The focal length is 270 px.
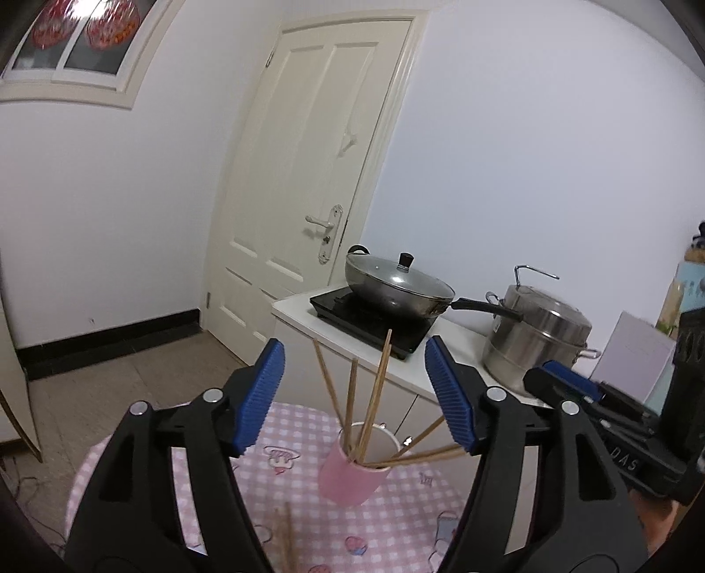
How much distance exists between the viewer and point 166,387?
1026 millimetres

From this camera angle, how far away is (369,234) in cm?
105.0

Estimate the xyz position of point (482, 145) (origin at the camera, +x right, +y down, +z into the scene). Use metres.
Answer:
(0.451, -0.448, 0.820)

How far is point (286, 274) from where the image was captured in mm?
1258

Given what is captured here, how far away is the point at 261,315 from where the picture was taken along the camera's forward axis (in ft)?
4.498

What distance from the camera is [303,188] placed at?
1.165 meters

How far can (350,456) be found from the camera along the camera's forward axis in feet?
0.827

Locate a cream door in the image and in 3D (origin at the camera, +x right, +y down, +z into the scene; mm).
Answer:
(317, 199), at (-159, -313, 1136)

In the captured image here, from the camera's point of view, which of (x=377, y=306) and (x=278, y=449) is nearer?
(x=278, y=449)

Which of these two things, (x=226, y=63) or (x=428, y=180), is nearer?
(x=428, y=180)

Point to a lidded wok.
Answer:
(397,282)

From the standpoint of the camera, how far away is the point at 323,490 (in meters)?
0.279

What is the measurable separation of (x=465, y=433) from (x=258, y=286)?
4.566 ft

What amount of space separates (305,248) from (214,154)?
839 millimetres

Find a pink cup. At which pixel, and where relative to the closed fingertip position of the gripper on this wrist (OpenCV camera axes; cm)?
[353, 478], offset (-0.2, 20.4, 11.8)

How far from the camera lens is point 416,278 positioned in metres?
0.772

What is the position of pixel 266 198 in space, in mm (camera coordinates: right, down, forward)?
(-441, -368, 1276)

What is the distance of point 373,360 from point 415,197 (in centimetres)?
63.5

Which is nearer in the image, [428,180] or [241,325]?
[428,180]

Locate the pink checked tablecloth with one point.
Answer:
(397, 536)

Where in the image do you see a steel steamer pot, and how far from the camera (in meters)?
(536, 340), 0.515 meters

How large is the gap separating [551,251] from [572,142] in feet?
1.374
